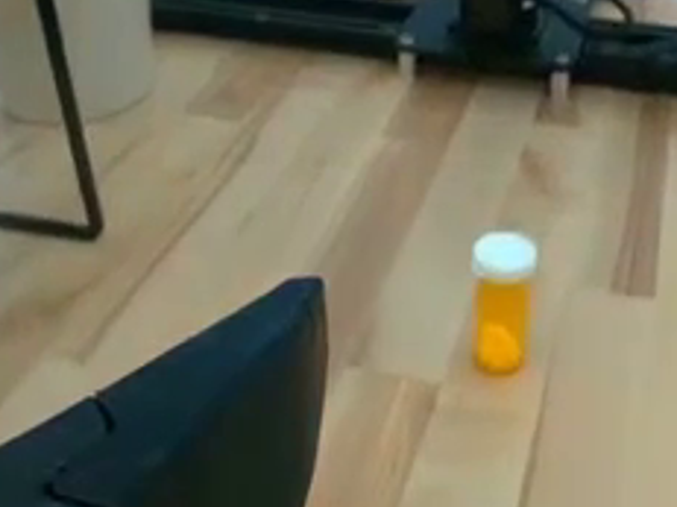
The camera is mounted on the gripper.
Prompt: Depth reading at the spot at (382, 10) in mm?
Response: 701

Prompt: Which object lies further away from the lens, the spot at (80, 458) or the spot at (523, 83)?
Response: spot at (523, 83)

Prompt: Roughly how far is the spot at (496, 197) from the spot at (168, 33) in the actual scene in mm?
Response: 313

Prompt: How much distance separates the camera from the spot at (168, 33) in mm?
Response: 717

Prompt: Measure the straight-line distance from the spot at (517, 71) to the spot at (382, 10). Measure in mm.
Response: 126

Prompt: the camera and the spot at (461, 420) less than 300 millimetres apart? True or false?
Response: False.

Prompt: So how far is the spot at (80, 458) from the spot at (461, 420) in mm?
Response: 346

